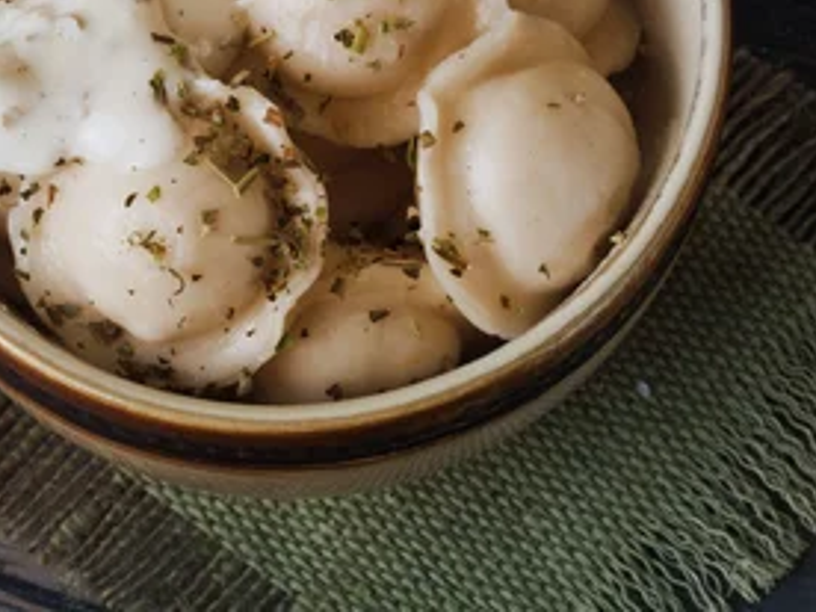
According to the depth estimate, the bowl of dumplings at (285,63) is 38.8 cm from the camera.
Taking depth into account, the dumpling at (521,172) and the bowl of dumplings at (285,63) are 3.3 cm apart.
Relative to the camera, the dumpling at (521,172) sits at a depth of 37.9 cm.
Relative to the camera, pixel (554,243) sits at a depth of 38.1 cm.
